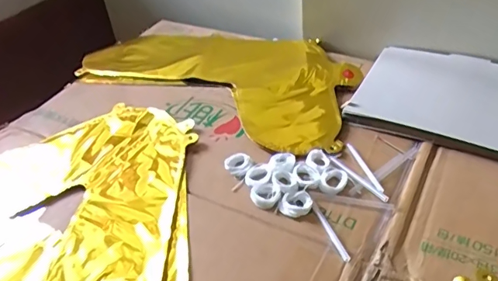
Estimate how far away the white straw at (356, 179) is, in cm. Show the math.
Opposite edges: (328, 156), (388, 201)
Real span ≈ 7.4 cm
Span in pixels = √((388 - 328)² + (201 - 156)²) = 75 px
Focal length ≈ 470 px
Depth = focal length × real span / span in pixels = 470 × 7.4 / 75 = 46.4 cm
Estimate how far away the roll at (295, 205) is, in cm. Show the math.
Opposite edges: (278, 204), (312, 204)
Real span ≈ 3.3 cm
Span in pixels = 312 - 278 = 34 px
Depth = focal length × real span / span in pixels = 470 × 3.3 / 34 = 45.6 cm
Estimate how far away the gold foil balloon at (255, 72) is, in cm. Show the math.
Opposite edges: (79, 68), (343, 145)
Real span ≈ 37.7 cm
Span in pixels = √((343 - 79)² + (145 - 68)²) = 275 px
Depth = focal length × real span / span in pixels = 470 × 37.7 / 275 = 64.4 cm
